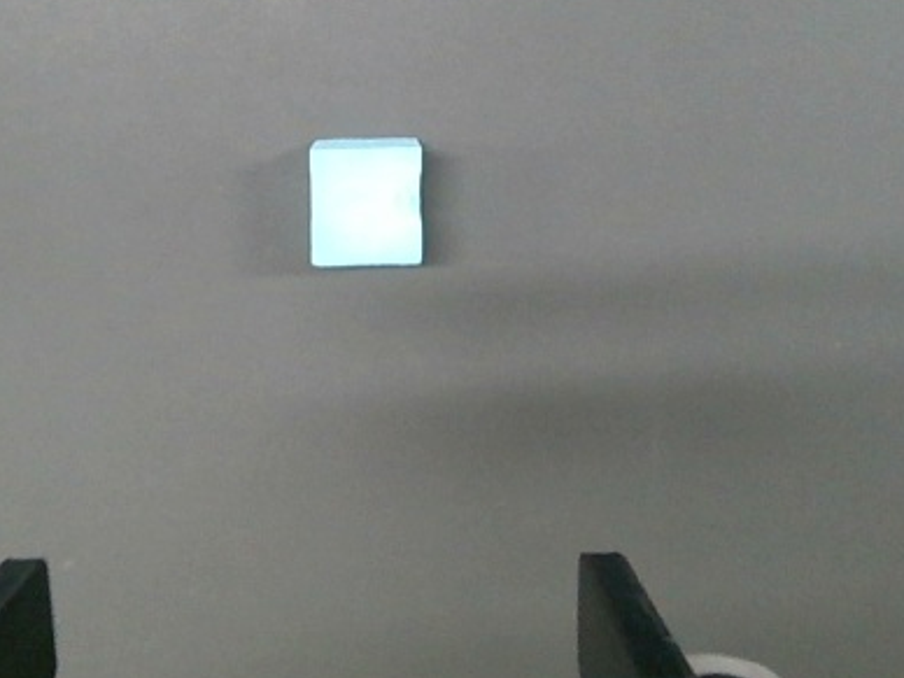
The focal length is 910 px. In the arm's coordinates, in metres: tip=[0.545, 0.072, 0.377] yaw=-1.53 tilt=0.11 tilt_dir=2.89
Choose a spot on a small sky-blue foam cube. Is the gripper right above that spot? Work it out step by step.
Small sky-blue foam cube: pixel (371, 201)
Where the gripper would land: (378, 257)
Offset right in the image ≈ -0.001 m
Offset up in the image ≈ 0.039 m
Image right, in the arm's axes = (cos(yaw), sin(yaw)) = (cos(-1.53), sin(-1.53)) = (0.041, -0.999)
Image up, in the arm's axes = (-sin(yaw), cos(yaw)) = (0.999, 0.041)
Move = offset right × image right + offset up × image up = -0.001 × (0.041, -0.999) + 0.039 × (0.999, 0.041) = (0.039, 0.003) m
New position = tip + move = (0.545, 0.072) + (0.039, 0.003) = (0.584, 0.075) m
Length of the move = √(0.039² + 0.003²) = 0.039 m
Lined up (within 0.02 m)? 0.039 ≥ 0.02, so no
